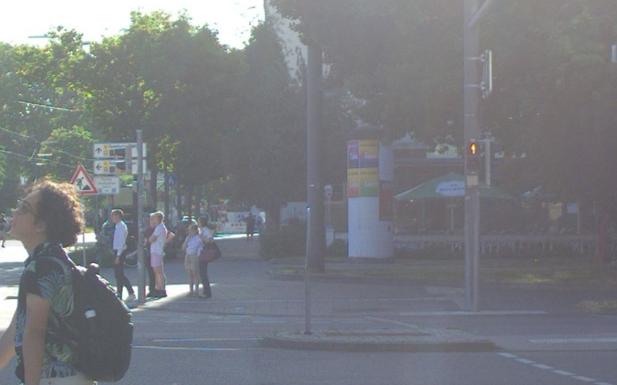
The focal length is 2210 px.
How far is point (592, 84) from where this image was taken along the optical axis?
44.4 metres

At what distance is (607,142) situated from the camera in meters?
49.5

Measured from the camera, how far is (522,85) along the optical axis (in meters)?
47.2

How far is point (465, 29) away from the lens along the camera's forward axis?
46206 millimetres

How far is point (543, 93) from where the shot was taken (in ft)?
148

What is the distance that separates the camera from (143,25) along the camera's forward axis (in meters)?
76.3

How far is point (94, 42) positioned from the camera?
260 feet

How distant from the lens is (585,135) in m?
48.8

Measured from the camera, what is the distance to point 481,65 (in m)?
46.4
